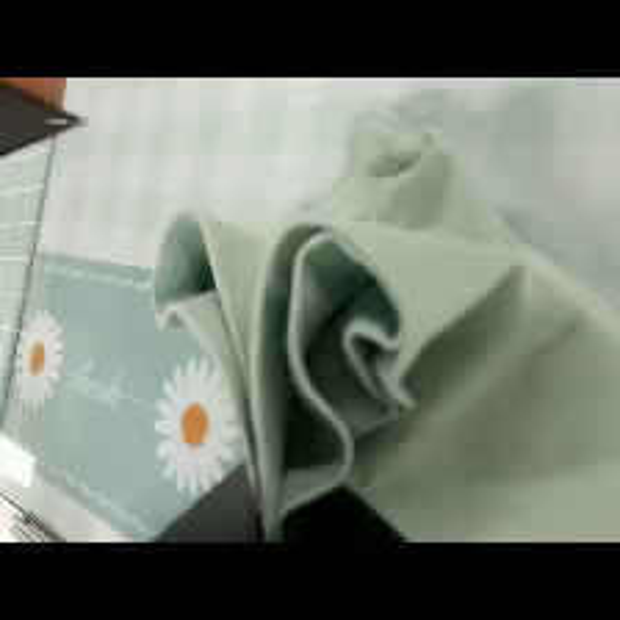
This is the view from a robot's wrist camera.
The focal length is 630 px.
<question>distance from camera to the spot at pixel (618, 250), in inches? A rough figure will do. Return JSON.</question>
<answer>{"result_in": 14}</answer>
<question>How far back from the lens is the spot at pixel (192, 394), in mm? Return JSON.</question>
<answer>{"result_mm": 597}</answer>
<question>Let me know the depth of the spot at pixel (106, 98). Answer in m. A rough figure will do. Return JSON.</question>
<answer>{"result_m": 0.75}</answer>
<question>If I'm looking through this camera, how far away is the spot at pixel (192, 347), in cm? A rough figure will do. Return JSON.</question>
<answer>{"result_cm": 60}</answer>
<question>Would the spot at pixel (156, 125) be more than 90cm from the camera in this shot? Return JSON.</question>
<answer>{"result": false}</answer>
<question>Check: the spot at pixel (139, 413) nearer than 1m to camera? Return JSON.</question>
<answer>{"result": true}</answer>
